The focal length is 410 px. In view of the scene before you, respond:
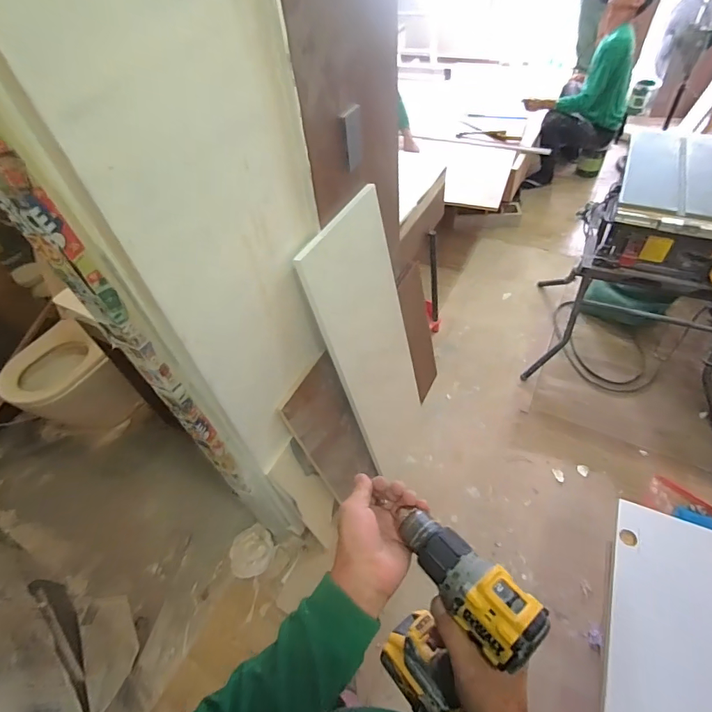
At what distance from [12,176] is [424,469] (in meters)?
1.496

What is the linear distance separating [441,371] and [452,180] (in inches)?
40.94

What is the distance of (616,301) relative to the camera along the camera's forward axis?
79.64 inches

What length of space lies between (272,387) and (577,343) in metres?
1.703

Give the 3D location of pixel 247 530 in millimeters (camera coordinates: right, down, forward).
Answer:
(-412, 664, 1563)

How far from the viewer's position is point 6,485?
182.2cm

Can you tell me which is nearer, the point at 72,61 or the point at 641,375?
the point at 72,61

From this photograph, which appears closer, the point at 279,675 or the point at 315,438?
the point at 279,675

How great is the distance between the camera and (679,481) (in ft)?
5.102

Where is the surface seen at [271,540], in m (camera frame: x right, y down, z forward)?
(-0.316, 0.688, 1.535)

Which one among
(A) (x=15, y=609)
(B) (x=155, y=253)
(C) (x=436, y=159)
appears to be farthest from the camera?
(C) (x=436, y=159)

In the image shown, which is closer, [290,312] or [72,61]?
[72,61]

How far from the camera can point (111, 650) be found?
1.292m

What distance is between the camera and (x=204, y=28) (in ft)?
1.889

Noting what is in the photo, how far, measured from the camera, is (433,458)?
5.450 ft

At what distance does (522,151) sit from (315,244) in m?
2.134

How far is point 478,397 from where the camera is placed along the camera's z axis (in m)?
1.819

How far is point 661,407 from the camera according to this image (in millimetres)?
1735

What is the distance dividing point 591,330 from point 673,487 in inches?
30.99

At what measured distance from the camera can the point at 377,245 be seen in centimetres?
112.8

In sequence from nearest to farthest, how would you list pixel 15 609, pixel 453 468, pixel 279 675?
1. pixel 279 675
2. pixel 15 609
3. pixel 453 468

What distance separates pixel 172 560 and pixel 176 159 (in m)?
1.502

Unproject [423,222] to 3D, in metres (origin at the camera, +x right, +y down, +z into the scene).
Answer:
(0.257, -0.509, 1.568)
